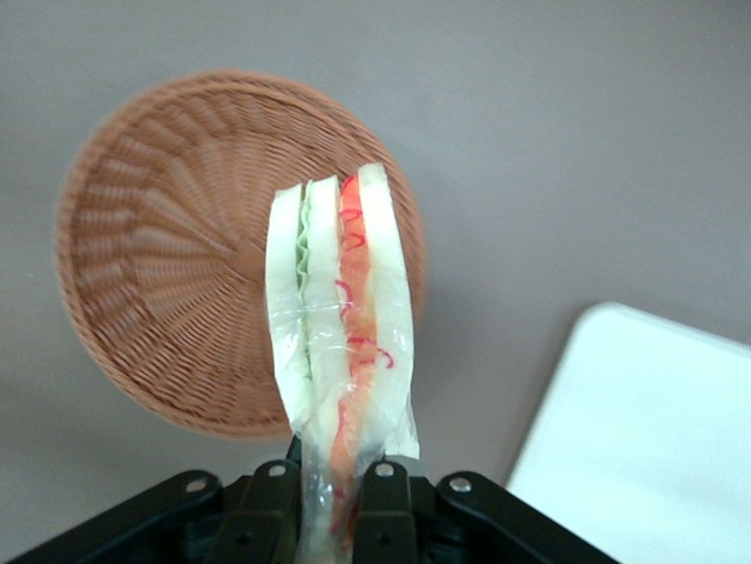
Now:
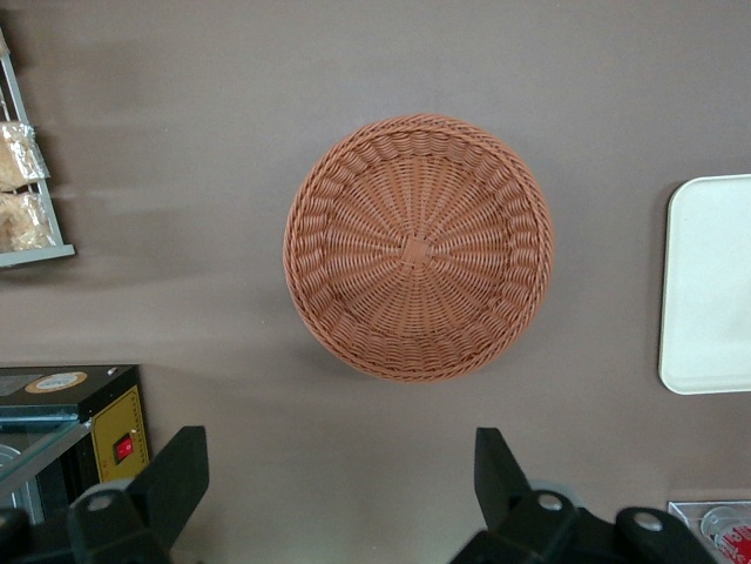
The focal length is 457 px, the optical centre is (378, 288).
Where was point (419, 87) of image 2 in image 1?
[332, 61]
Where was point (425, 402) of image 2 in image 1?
[206, 449]
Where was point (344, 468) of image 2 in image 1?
[77, 493]
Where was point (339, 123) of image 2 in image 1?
[215, 63]
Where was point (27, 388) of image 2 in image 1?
out of view
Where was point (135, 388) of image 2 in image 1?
out of view
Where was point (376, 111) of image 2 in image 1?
[267, 66]
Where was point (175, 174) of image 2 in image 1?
out of view
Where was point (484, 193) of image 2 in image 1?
hidden
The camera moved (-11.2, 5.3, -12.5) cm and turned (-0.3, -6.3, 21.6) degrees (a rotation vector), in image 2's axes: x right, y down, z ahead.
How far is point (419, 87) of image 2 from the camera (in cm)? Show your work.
In image 1: (332, 61)
Lens distortion: small
Without the rotation = (332, 61) rotated by (0.3, 6.3, -21.6) degrees = (302, 85)
Shift in x = 302 - 419 = -117 px
Pixels from centre = 302 - 378 = -76 px
Depth = (focal length · move right - pixels from centre · move ahead) / shift = (457 · (-11.2) - (-76) · (-12.5)) / (-117) = (-5118.4 - 950) / (-117) = -6068.4 / (-117) = 51.9 cm
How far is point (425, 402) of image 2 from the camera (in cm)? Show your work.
In image 1: (206, 449)
Lens distortion: small
Without the rotation = (206, 449) rotated by (0.3, 6.3, -21.6) degrees = (328, 483)
Shift in x = 328 - 425 = -97 px
Pixels from centre = 328 - 378 = -50 px
Depth = (focal length · move right - pixels from centre · move ahead) / shift = (457 · (-11.2) - (-50) · (-12.5)) / (-97) = (-5118.4 - 625) / (-97) = -5743.4 / (-97) = 59.2 cm
